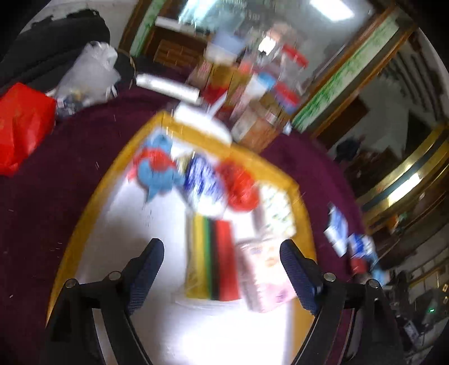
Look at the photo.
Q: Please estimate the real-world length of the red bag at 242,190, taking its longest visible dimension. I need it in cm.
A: 6.9 cm
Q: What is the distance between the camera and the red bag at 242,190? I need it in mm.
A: 199 mm
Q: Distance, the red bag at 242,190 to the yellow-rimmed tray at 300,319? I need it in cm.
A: 17.7 cm
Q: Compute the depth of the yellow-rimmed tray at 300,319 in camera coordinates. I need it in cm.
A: 15.0 cm
